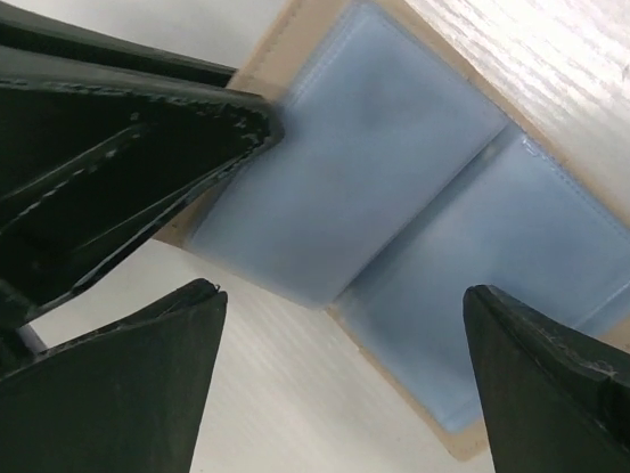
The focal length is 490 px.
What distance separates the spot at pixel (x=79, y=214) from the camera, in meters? 0.134 m
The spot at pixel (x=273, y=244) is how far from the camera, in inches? 6.5 in
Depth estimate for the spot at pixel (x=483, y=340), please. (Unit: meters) 0.127 m
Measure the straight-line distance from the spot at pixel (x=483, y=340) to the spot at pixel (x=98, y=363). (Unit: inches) 3.6 in
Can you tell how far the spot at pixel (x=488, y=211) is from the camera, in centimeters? 15.9 cm
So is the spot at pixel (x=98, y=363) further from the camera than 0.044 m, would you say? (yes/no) Yes
